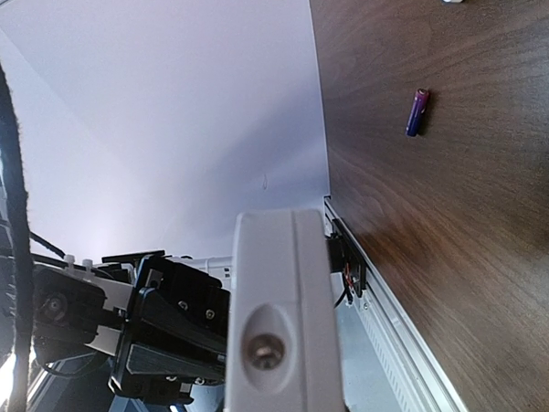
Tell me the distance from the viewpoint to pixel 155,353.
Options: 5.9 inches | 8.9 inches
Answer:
5.9 inches
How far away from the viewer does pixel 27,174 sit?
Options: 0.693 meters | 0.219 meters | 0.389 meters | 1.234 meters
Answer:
0.693 meters
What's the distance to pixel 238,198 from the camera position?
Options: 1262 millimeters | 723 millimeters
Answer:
723 millimeters
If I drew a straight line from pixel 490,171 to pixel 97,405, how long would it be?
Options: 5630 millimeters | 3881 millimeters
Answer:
3881 millimeters
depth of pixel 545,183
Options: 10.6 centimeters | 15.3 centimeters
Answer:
10.6 centimeters
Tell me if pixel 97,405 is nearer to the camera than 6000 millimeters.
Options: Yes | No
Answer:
Yes
